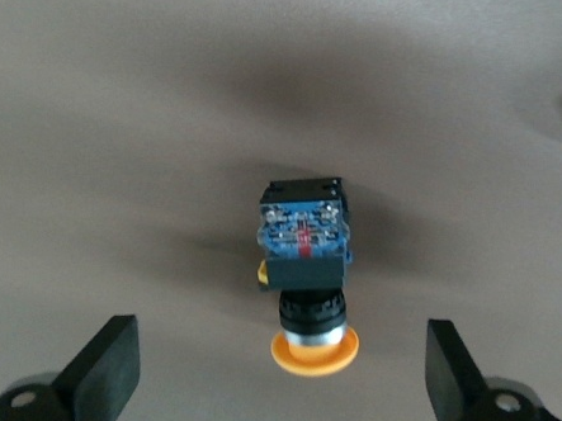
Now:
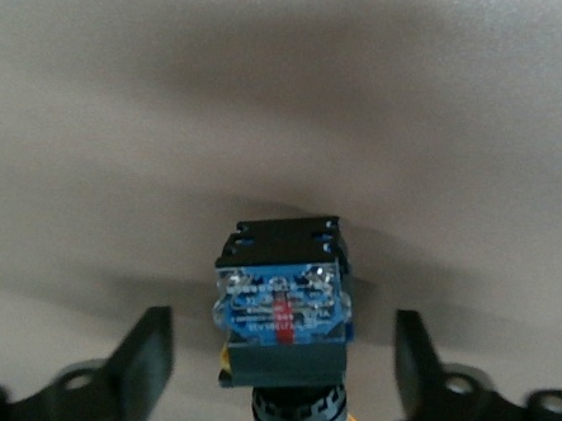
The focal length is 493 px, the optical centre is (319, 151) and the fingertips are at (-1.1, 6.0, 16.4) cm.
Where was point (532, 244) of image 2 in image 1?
[476, 197]
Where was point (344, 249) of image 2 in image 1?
[345, 196]
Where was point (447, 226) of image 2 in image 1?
[416, 184]
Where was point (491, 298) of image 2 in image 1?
[449, 237]
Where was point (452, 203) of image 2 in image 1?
[419, 168]
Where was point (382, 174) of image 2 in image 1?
[370, 147]
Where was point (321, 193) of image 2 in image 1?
[328, 160]
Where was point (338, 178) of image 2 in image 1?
[339, 149]
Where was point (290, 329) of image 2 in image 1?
[308, 247]
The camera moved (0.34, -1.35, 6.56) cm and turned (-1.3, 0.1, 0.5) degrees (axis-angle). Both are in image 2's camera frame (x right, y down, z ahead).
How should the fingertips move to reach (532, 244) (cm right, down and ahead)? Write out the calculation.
Match in image 1: (476, 197)
Lens distortion: small
With the camera's turn undone = (476, 197) rotated by (1.3, -0.1, -0.5) degrees = (475, 184)
Shift in y = 184 - 244 = -60 px
Pixels from centre = 184 - 151 = 33 px
Depth = (focal length × move down - pixels from centre × move ahead) / shift = (493 × (-1.35) - 33 × 6.56) / (-60) = (-665.55 - 216.48) / (-60) = -882.03 / (-60) = 14.7 cm
Right of the camera = (x - centre x) × depth / focal length = (532 - 319) × 14.7 / 493 = 6.4 cm
Down from the camera = (y - centre y) × depth / focal length = (244 - 151) × 14.7 / 493 = 2.8 cm
Offset = (right, down, depth) - fingertips = (6.4, 2.8, 14.7) - (-1.1, 6.0, 16.4) = (7.5, -3.2, -1.7) cm
Between the fingers? no
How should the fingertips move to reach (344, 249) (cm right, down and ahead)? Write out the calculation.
Match in image 1: (345, 196)
Lens distortion: small
With the camera's turn undone = (345, 196) rotated by (1.3, -0.1, -0.5) degrees = (344, 185)
Shift in y = 185 - 249 = -64 px
Pixels from centre = 185 - 151 = 34 px
Depth = (focal length × move down - pixels from centre × move ahead) / shift = (493 × (-1.35) - 34 × 6.56) / (-64) = (-665.55 - 223.04) / (-64) = -888.59 / (-64) = 13.9 cm
Right of the camera = (x - centre x) × depth / focal length = (344 - 319) × 13.9 / 493 = 0.7 cm
Down from the camera = (y - centre y) × depth / focal length = (249 - 151) × 13.9 / 493 = 2.8 cm
Offset = (right, down, depth) - fingertips = (0.7, 2.8, 13.9) - (-1.1, 6.0, 16.4) = (1.8, -3.2, -2.5) cm
Between the fingers? no
